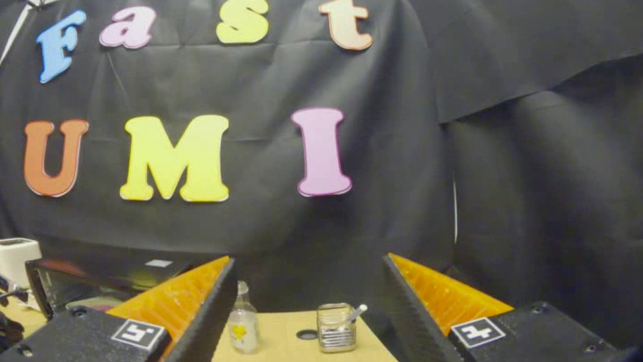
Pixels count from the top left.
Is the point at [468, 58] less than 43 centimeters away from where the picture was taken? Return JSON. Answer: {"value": false}
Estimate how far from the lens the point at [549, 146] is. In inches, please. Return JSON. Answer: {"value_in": 22.2}
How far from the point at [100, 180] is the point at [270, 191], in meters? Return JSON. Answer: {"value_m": 0.563}
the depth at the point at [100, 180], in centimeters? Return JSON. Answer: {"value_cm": 73.6}
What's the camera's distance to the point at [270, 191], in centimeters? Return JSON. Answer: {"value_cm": 85.5}
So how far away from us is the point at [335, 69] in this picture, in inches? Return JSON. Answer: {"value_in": 37.1}
